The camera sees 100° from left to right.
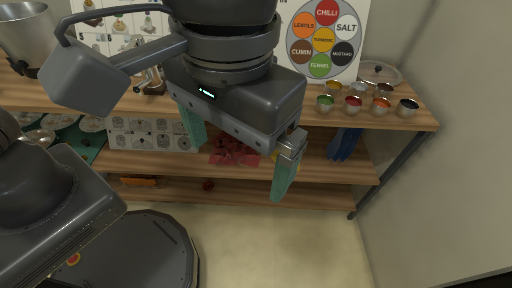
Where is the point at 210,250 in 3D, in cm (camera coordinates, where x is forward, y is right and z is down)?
(114.8, -24.2, 56.6)

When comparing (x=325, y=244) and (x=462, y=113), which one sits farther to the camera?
(x=325, y=244)

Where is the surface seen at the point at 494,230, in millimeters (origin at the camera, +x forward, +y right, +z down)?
(555, 613, 222)

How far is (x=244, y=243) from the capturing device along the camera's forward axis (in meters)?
1.18

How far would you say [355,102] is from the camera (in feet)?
2.34

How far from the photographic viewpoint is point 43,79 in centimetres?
8.8

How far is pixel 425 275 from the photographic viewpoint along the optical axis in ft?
2.51

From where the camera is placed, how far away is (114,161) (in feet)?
3.27

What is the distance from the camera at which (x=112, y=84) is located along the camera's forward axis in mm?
95

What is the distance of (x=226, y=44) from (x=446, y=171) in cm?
87.6

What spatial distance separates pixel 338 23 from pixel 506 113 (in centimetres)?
53.0

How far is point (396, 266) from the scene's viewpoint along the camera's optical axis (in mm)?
919

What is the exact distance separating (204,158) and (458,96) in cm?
96.7

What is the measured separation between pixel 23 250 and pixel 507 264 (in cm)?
104.4

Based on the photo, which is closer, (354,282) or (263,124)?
(263,124)

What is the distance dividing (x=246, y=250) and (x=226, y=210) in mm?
255

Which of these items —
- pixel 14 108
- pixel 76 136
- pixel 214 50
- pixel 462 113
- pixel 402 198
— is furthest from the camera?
pixel 76 136

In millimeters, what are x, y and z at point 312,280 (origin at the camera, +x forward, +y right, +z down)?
(1073, 280, 678)

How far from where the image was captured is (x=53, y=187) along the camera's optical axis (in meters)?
0.43

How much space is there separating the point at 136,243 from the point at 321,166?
88.5 cm

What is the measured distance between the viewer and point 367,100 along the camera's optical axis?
772 millimetres

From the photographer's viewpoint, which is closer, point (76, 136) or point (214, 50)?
point (214, 50)

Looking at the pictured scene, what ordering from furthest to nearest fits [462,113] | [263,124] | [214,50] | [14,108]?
[14,108] → [462,113] → [263,124] → [214,50]
